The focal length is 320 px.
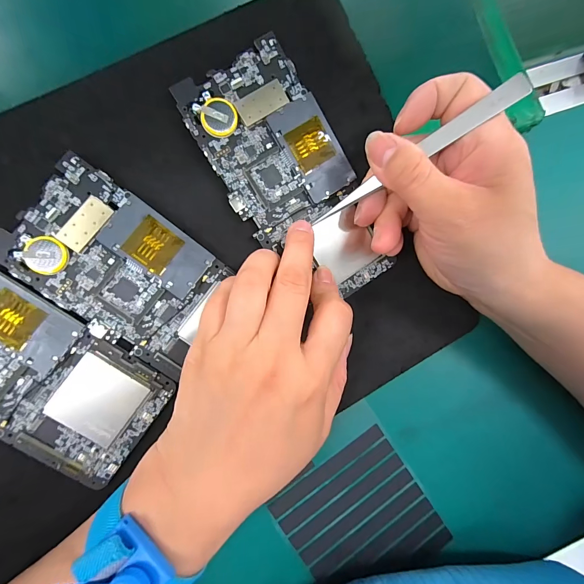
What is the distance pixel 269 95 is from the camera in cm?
18.6

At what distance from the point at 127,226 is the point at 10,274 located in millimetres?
64

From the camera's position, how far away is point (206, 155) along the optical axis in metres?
0.18

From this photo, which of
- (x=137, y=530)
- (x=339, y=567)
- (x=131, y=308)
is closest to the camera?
(x=137, y=530)

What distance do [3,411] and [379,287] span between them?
22.8 centimetres

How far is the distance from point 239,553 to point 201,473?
0.10 m

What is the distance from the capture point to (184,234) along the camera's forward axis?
189 mm

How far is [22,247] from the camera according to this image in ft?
0.56

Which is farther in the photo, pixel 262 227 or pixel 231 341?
pixel 262 227

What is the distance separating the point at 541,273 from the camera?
0.16 m

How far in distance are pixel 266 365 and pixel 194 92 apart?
155 mm

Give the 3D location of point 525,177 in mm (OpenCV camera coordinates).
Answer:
(109, -53, 150)

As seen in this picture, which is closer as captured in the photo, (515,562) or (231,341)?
(231,341)

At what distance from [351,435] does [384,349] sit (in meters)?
0.06

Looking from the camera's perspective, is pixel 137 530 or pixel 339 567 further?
pixel 339 567

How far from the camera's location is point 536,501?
227 millimetres

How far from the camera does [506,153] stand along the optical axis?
149mm

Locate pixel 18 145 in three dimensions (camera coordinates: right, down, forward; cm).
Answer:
(-15.1, -8.1, 17.7)

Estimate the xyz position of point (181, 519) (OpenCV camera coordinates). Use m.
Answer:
(-0.049, 0.102, 0.144)

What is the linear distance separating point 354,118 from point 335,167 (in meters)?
0.04

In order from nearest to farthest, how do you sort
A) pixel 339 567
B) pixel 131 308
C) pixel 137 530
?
pixel 137 530 → pixel 131 308 → pixel 339 567

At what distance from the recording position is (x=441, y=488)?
0.741 ft

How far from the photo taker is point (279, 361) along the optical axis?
0.15 metres
